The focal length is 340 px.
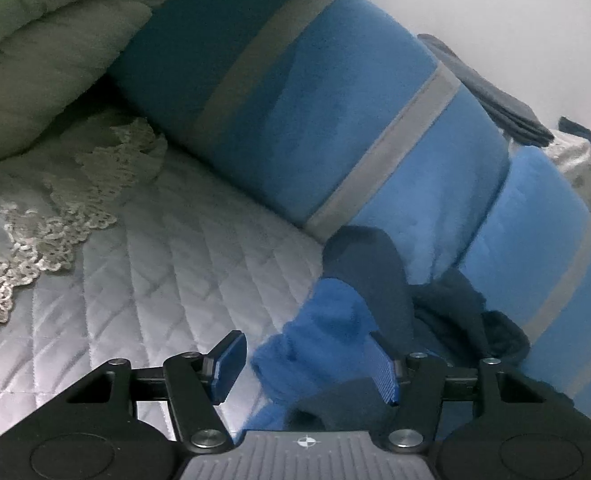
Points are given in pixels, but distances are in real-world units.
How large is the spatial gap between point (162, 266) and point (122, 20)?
0.319 metres

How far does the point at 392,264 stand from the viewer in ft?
1.139

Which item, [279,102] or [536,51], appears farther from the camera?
[536,51]

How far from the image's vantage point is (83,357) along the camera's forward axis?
18.6cm

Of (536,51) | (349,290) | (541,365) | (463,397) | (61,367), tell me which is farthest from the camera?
(536,51)

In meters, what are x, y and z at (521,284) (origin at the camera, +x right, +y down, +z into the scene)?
(0.354, 0.064, 0.431)

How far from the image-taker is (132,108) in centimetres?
40.3

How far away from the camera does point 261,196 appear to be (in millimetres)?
452

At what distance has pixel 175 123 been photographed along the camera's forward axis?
40.7cm

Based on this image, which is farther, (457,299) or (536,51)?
(536,51)

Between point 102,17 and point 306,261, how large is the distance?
413mm

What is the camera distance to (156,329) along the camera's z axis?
9.48 inches

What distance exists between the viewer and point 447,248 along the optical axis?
43.3 cm

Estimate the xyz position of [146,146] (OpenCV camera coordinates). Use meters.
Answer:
(-0.190, -0.122, 0.384)

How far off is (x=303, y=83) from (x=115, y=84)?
263 mm

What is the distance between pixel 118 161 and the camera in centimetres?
34.2

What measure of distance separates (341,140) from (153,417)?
358 millimetres
